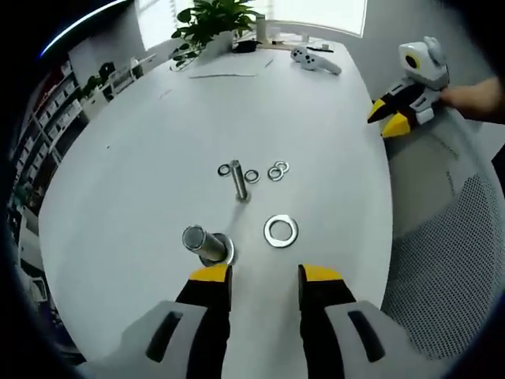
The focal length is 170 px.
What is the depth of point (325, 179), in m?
0.199
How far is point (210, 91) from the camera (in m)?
0.343
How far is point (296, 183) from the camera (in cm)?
19.8
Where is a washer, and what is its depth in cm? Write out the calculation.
Pixel: (279, 244)
Edge pixels: (263, 231), (297, 231)
Apparent size = 297 − 263 = 34 px
True size ≈ 3.5 cm
Distance = focal length × true size ÷ apparent size = 170 × 3.5 ÷ 34 = 17.5 cm
